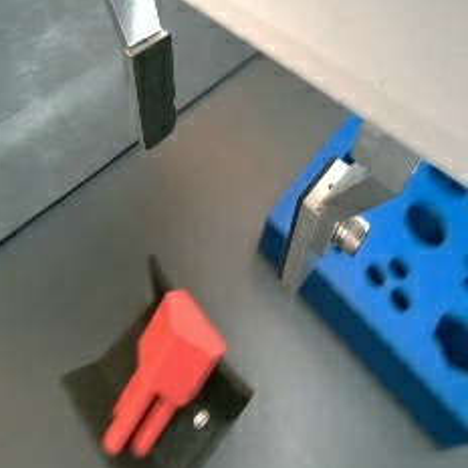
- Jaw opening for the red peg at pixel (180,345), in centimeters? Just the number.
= 4.4
